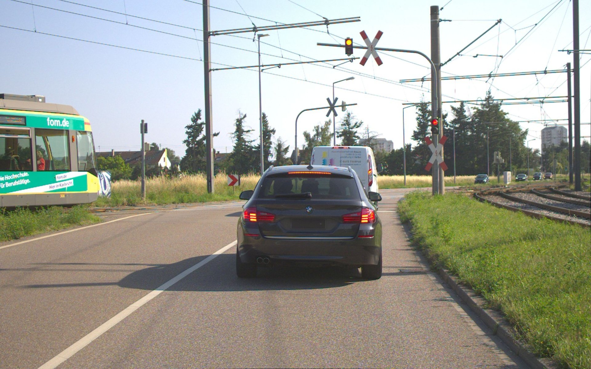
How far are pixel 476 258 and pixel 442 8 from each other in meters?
27.9

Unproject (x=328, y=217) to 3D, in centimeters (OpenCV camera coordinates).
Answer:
(42, 44, 1257)

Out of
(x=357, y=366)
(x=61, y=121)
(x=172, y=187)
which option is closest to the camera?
(x=357, y=366)

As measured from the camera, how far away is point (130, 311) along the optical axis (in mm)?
10647

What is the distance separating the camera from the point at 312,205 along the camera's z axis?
41.2 ft

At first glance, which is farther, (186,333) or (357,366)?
(186,333)

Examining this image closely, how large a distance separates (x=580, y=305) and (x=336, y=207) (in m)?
4.07

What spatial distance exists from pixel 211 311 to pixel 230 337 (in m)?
1.58

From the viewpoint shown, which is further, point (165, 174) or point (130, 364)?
point (165, 174)

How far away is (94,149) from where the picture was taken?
32.6 meters

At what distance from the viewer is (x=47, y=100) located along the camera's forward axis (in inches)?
1235

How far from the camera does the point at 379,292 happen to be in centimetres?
1231

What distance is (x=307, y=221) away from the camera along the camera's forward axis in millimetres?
12491

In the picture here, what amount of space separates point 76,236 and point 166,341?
473 inches

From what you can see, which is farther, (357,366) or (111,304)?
(111,304)

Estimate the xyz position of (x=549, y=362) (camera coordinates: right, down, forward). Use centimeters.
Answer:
(183, 129, 754)

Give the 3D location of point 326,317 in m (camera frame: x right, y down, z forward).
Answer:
(0.33, 1.34, 10.43)

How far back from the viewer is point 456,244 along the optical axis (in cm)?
1628

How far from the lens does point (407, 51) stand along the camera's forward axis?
37097 millimetres

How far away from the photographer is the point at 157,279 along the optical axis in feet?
44.1

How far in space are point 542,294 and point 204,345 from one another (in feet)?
10.8

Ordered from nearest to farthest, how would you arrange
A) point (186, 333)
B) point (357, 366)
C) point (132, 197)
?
point (357, 366) → point (186, 333) → point (132, 197)

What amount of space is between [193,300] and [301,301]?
119 cm
